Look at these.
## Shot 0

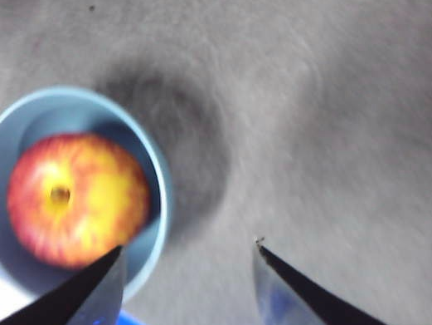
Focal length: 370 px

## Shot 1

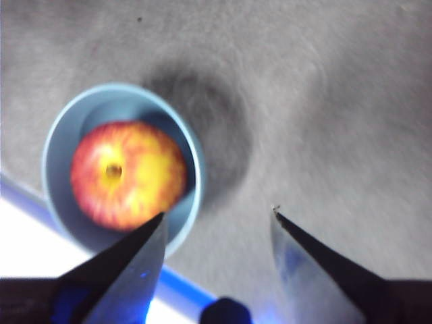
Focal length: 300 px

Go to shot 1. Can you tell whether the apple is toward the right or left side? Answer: left
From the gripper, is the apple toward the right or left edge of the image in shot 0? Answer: left
